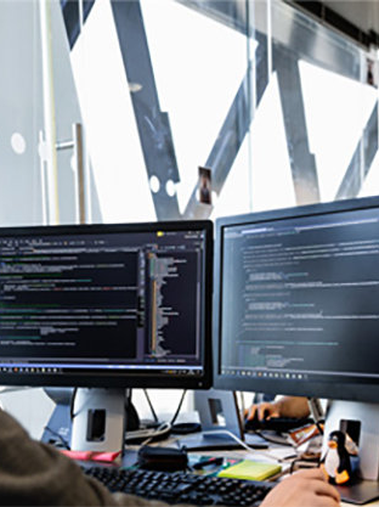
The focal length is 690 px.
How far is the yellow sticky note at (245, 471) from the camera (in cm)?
132.5
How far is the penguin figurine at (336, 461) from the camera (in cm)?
122.8
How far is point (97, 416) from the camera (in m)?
1.516
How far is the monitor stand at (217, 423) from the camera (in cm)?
172.7
